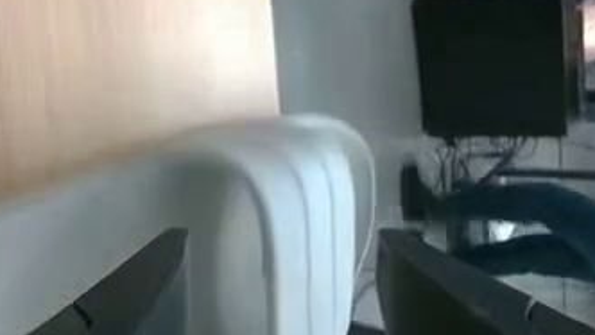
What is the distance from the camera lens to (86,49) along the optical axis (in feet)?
0.58

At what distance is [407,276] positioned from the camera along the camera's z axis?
9.5 cm

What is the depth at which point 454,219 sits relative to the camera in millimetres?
3028

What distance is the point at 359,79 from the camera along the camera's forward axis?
228.8cm

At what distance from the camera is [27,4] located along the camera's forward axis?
0.16m

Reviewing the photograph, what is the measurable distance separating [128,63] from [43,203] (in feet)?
0.20

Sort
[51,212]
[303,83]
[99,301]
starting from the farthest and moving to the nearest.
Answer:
[303,83] → [51,212] → [99,301]

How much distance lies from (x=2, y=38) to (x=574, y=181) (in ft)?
10.89

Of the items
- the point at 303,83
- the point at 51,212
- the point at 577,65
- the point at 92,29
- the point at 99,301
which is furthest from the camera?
the point at 577,65

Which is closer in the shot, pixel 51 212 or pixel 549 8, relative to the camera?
pixel 51 212

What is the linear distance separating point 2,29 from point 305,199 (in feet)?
0.33

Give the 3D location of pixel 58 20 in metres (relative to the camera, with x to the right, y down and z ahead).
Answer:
(-0.072, -0.044, 0.168)

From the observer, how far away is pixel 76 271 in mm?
156

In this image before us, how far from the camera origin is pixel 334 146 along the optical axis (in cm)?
21.0

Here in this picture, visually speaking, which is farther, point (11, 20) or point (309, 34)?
point (309, 34)

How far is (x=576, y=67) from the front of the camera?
7.903 feet

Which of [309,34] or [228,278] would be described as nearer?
[228,278]

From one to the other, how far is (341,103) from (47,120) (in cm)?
204.3

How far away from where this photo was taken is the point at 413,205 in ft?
8.90

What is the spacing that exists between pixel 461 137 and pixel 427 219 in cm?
43.5

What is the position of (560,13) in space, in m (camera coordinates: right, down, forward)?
(0.978, -0.580, 2.264)

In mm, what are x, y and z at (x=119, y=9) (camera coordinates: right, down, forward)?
(-59, -52, 187)

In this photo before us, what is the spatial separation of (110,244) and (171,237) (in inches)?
2.91
